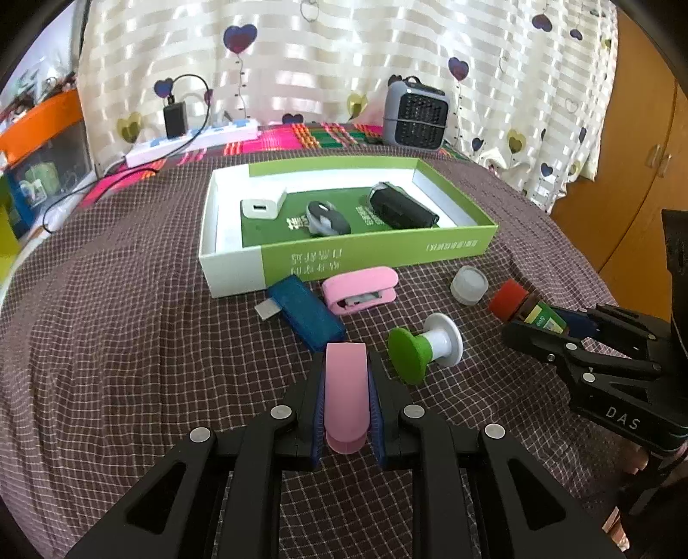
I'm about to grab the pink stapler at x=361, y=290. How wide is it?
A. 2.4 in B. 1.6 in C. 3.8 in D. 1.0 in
D
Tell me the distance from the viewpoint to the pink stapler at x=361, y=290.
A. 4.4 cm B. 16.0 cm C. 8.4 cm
B
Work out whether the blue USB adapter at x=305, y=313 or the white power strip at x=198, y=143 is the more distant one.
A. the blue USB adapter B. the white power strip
B
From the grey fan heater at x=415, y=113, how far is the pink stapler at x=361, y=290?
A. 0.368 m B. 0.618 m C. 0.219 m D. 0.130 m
A
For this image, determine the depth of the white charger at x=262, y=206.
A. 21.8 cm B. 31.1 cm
A
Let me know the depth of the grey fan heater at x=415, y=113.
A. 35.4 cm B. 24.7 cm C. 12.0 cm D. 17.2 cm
A
